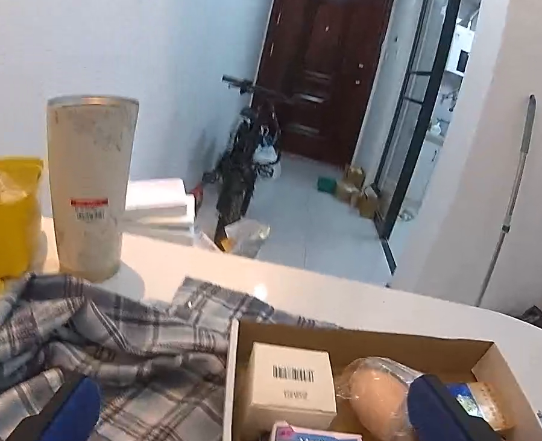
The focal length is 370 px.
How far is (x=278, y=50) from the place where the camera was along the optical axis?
3.730 metres

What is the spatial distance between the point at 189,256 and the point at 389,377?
264mm

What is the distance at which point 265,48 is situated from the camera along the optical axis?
3.738 meters

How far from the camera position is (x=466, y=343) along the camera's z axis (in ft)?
0.921

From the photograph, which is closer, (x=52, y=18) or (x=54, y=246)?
(x=54, y=246)

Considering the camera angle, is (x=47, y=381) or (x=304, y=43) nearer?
(x=47, y=381)

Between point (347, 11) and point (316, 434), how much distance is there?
4.155 meters

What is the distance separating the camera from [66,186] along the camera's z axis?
0.281 m

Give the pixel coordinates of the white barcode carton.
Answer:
[293, 391]

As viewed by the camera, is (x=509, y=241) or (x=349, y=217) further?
(x=349, y=217)

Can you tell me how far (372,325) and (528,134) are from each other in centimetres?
131.0

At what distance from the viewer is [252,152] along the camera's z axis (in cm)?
240.6

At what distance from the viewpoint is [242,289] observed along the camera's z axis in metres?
0.376

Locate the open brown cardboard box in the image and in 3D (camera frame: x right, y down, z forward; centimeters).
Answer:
(361, 339), at (7.0, 9.0, 26.9)

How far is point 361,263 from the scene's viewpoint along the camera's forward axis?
218.8 centimetres

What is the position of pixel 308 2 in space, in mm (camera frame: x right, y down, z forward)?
(419, -2365, 3495)

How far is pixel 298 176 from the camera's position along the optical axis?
11.664 feet

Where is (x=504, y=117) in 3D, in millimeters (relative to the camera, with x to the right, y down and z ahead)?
(908, -432, 1206)

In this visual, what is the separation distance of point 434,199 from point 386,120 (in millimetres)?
1788
